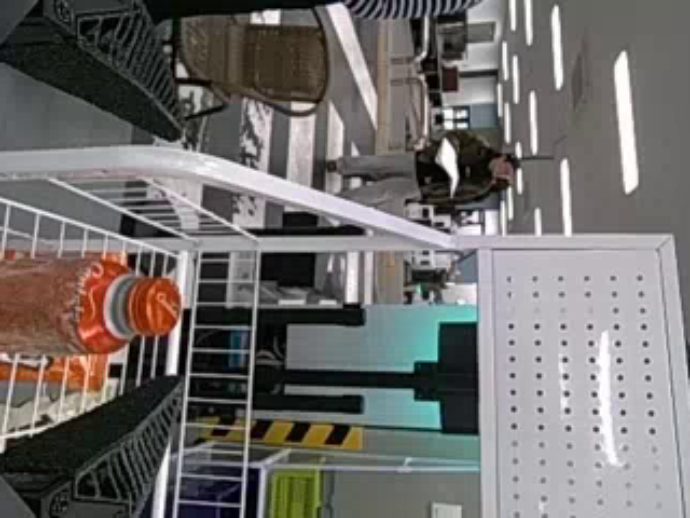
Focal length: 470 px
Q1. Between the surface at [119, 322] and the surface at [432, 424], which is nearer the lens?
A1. surface at [119, 322]

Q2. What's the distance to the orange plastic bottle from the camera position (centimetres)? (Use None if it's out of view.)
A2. 29.4

